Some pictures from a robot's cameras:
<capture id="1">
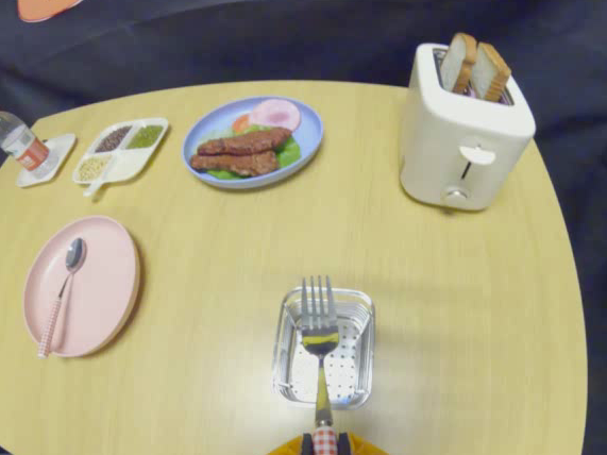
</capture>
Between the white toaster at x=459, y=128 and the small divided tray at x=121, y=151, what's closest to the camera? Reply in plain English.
The white toaster.
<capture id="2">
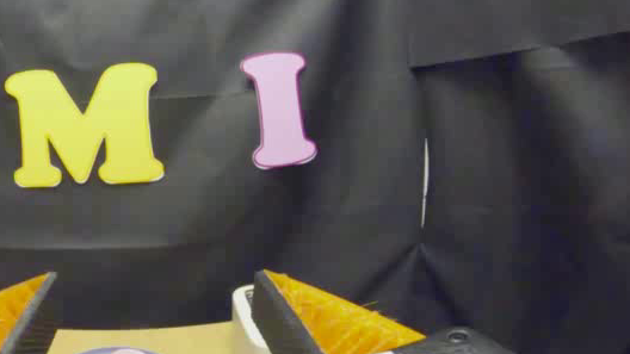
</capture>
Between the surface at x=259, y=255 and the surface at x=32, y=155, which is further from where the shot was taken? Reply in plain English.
The farther one is the surface at x=259, y=255.
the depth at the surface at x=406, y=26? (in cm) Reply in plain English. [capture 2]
Close to 95.2 cm.
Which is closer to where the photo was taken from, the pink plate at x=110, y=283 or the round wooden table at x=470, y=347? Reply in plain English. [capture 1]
The round wooden table.
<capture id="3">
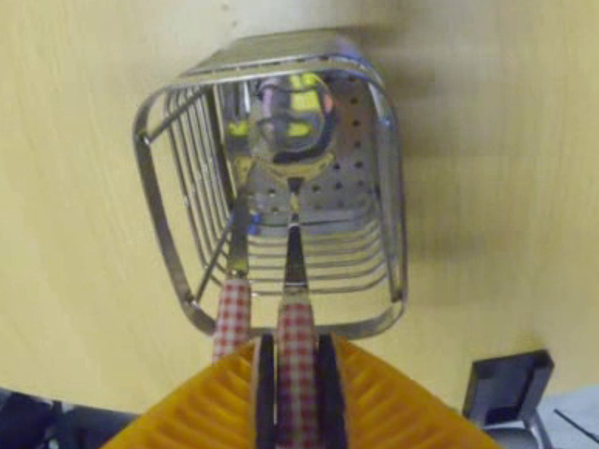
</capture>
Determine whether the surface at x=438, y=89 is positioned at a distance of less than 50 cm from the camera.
yes
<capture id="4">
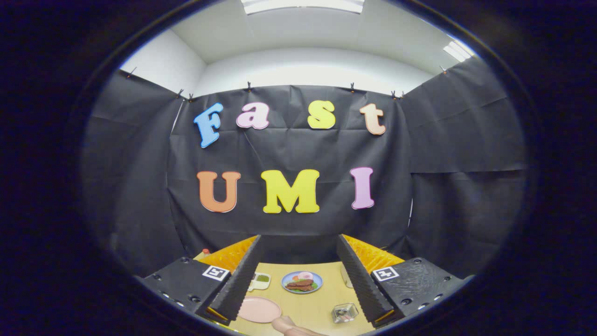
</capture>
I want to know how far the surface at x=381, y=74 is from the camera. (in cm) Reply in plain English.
Somewhere near 101.4 cm.
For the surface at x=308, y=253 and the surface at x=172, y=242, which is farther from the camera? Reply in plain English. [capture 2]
The surface at x=308, y=253, it's more distant.
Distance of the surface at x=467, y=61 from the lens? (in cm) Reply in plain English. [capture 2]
83.6 cm or so.
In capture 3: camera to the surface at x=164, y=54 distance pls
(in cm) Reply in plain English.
Somewhere near 22.1 cm.
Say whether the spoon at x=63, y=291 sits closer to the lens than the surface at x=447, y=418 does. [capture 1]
no
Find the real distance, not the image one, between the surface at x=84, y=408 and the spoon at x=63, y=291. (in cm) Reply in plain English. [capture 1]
I'd say 18.5 cm.
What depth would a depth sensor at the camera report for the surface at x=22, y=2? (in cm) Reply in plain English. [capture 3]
Depth: 20.8 cm.
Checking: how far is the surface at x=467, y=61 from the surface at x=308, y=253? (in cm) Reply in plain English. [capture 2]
Just about 65.2 cm.
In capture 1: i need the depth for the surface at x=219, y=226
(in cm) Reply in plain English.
42.9 cm, roughly.
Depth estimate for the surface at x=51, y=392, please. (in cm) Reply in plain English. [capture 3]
38.1 cm or so.
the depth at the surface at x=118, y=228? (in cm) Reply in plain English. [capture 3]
Roughly 28.1 cm from the viewpoint.
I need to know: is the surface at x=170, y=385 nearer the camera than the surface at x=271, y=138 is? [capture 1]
yes
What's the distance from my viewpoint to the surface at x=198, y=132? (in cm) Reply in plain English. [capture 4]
Close to 88.5 cm.
